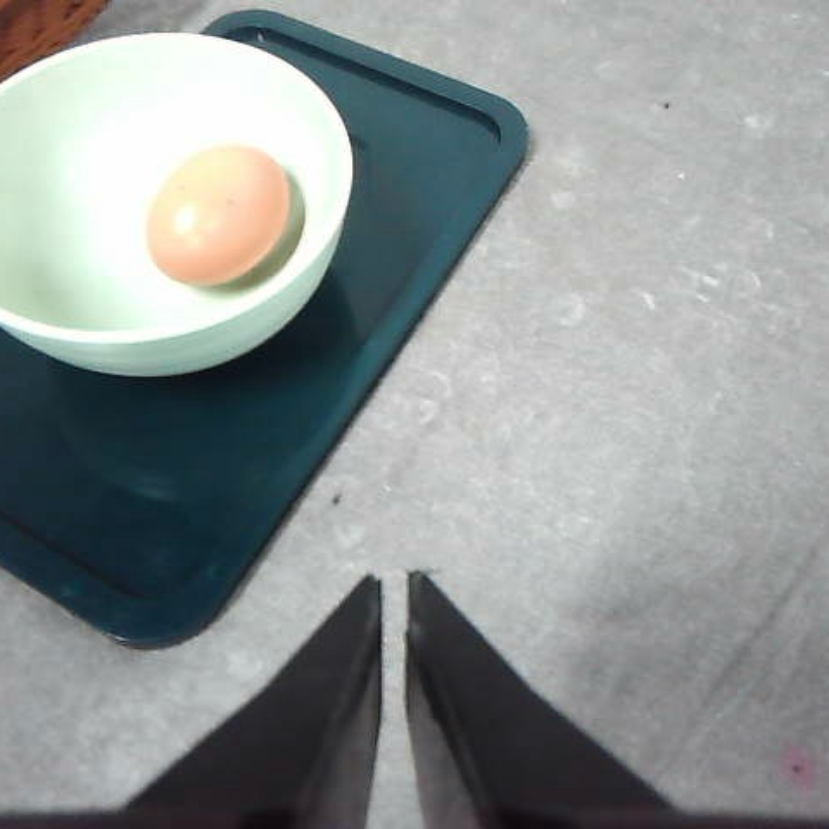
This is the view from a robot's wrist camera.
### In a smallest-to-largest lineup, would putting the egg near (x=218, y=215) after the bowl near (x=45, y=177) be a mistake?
Yes

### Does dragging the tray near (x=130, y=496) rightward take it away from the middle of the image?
No

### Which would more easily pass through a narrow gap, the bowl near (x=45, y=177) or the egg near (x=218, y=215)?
The egg

